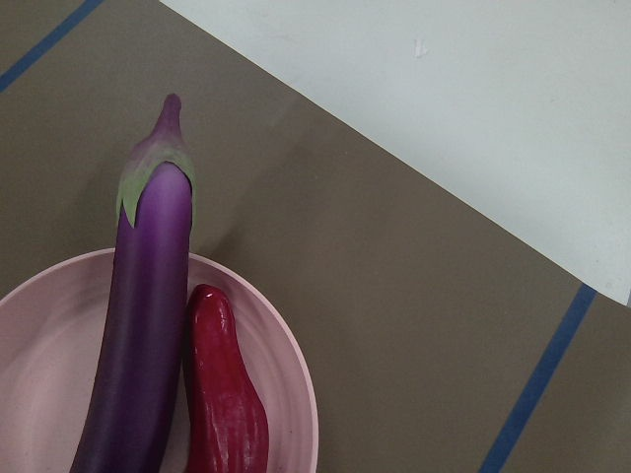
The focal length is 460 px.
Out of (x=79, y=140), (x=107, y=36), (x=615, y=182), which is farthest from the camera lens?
(x=615, y=182)

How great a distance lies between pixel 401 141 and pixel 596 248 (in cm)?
19.6

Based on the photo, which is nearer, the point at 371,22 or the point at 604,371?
the point at 604,371

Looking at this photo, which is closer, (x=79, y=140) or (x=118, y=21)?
(x=79, y=140)

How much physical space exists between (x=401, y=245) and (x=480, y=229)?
0.05m

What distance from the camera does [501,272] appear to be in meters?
0.29

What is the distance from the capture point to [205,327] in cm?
24.0

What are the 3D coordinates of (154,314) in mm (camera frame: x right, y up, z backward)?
(-78, -37, -221)

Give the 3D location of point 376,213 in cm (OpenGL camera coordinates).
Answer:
(4.0, 1.7, -30.3)

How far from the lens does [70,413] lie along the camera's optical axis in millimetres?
255

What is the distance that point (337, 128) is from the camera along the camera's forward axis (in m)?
0.32

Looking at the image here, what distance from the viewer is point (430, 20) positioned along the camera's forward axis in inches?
18.30

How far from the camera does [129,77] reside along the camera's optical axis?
12.86 inches

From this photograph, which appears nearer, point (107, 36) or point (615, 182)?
point (107, 36)

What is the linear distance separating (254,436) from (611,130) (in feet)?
1.40

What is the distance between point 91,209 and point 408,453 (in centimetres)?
24.7

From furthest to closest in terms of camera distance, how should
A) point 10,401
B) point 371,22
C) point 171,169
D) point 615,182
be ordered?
point 371,22 > point 615,182 > point 10,401 > point 171,169

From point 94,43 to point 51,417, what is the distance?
0.26 metres

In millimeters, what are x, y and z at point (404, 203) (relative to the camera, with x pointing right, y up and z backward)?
(60, 23, -306)

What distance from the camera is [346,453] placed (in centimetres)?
26.0

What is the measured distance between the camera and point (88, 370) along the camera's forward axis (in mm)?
262

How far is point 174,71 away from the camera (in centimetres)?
33.0

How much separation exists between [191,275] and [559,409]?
9.06 inches
